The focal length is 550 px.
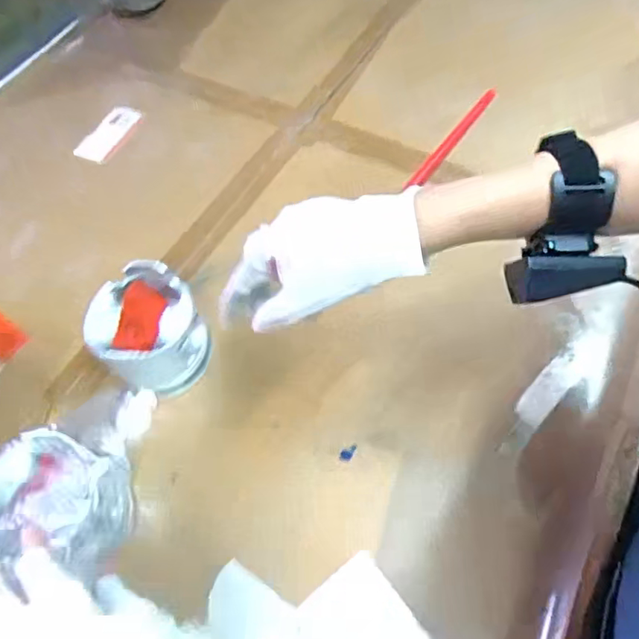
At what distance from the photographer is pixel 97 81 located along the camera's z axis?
0.798m

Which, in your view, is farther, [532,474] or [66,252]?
[66,252]

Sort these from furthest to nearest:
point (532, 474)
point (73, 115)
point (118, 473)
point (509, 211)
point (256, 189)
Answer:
point (73, 115) > point (256, 189) > point (532, 474) > point (118, 473) > point (509, 211)

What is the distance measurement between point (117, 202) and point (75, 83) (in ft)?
0.780

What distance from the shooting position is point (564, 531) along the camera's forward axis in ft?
1.414

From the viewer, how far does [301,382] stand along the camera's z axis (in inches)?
20.16

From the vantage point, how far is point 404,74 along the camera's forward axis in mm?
753

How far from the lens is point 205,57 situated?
0.813m

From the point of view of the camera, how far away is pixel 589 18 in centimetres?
76.7

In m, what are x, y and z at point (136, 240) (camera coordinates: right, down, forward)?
(-0.224, -0.097, 0.675)

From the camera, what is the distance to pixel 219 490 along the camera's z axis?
0.464 meters

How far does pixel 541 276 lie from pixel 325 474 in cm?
24.3

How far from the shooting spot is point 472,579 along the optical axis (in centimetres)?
42.1

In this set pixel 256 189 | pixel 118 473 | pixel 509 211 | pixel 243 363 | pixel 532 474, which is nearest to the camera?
pixel 509 211

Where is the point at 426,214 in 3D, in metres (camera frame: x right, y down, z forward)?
(0.066, -0.065, 0.341)

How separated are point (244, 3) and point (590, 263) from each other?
0.715m

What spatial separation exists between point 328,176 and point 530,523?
418 mm

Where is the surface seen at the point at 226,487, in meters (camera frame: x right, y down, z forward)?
(-0.079, 0.142, 0.466)

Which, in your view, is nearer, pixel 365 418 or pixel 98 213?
pixel 365 418

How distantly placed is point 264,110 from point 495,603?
23.32 inches

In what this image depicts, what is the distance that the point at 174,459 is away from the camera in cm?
48.0

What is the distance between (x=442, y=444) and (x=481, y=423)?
0.040 meters

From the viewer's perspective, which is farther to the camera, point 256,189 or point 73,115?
point 73,115
